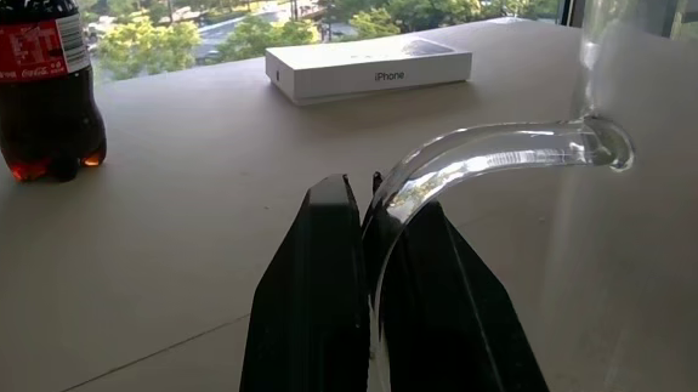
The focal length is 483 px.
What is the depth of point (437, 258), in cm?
6.9
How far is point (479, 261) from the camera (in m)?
0.07
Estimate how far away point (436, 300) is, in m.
0.06
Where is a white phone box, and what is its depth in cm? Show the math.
Location: (365, 66)
Edges: (268, 77), (470, 56)
Apparent size = sqrt((470 - 268)^2 + (77 - 56)^2) = 203 px
Actual size ≈ 18.9 cm
Distance = focal length * actual size / apparent size = 483 * 18.9 / 203 = 45.0 cm
